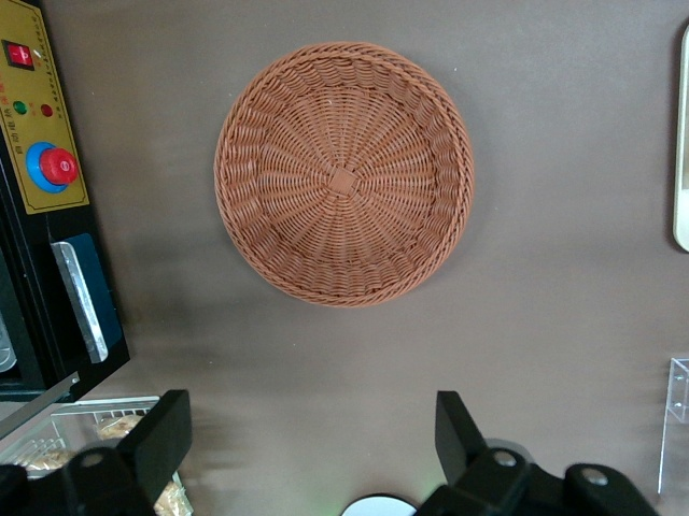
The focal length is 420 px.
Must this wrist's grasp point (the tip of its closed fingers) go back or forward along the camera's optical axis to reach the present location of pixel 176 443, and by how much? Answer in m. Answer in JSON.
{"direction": "back", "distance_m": 0.027}

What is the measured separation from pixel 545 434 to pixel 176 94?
2.216ft

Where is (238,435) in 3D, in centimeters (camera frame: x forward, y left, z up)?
(66.1, 17.3, -27.4)

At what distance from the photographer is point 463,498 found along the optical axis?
86 millimetres

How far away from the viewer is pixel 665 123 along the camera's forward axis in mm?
456

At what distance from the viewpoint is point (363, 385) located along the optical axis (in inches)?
23.78

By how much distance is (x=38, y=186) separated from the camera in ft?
1.52

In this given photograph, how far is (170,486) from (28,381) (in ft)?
1.07

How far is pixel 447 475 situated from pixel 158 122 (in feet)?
1.76

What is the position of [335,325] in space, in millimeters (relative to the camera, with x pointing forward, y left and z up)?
(580, 17, -85)

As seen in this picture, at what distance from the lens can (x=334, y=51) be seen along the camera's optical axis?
42.6 cm

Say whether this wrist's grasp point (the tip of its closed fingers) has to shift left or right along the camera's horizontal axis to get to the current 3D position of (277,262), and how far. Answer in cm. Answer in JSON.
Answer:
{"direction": "left", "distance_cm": 7.6}

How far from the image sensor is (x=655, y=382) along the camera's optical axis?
54.8 centimetres

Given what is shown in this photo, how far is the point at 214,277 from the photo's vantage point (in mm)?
581

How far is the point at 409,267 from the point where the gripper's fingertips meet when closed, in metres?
0.35

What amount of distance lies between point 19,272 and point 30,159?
125mm

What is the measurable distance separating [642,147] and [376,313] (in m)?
0.37

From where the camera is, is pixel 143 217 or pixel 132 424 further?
pixel 132 424

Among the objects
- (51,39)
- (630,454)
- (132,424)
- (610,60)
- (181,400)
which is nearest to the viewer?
(181,400)

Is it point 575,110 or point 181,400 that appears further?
point 575,110

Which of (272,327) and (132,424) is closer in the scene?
(272,327)

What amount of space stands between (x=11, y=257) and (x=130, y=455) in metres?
0.44

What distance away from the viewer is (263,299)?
1.909 feet

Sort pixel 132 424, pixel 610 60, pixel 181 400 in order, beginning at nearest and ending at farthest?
pixel 181 400 → pixel 610 60 → pixel 132 424

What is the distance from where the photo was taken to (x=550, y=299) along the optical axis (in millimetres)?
531

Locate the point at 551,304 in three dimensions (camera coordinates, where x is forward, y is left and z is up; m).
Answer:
(0.534, -0.262, -0.053)

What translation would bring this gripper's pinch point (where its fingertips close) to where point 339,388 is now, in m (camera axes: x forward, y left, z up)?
(0.448, -0.001, -0.131)
